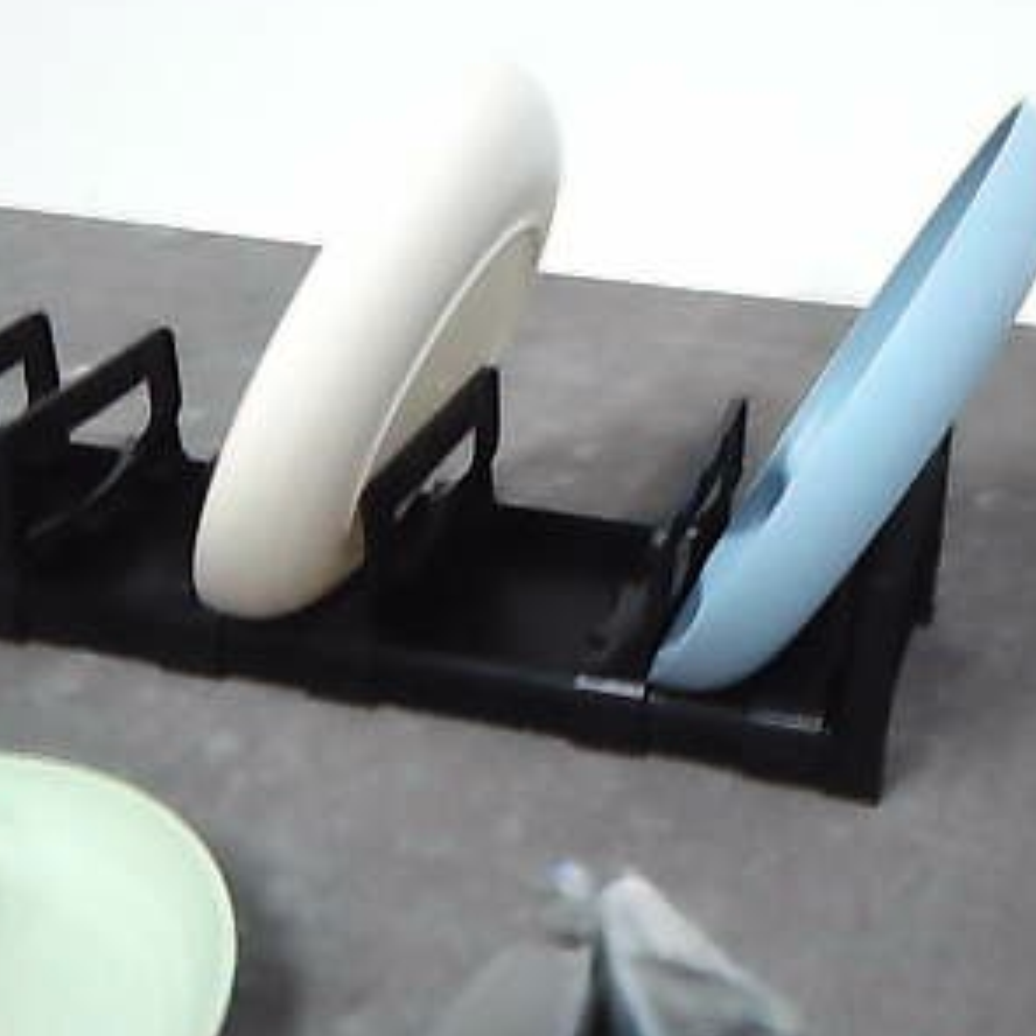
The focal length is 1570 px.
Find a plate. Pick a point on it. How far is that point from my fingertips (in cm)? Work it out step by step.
Where the fingertips would meet: at (600, 922), depth ≈ 13.4 cm
Plate: at (407, 306), depth ≈ 42.3 cm
Ahead = object depth - fingertip depth = 42.3 - 13.4 = 28.9 cm
Right of the fingertips ≈ -5.2 cm
Down from the fingertips ≈ -11.0 cm
Distance = sqrt(ahead^2 + right^2 + down^2) = sqrt(28.9^2 + (-5.2)^2 + (-11.0)^2) = 31.4 cm
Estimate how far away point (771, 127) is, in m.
0.773
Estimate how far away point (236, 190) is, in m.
0.888
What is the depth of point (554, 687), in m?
0.480
